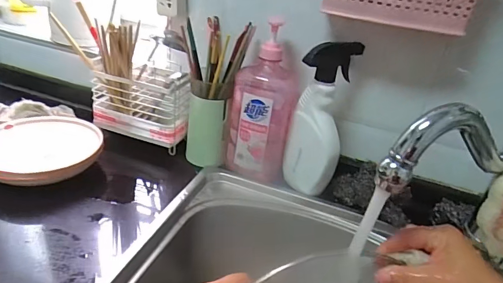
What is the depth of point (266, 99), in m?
0.575
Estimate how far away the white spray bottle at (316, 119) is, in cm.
58.1
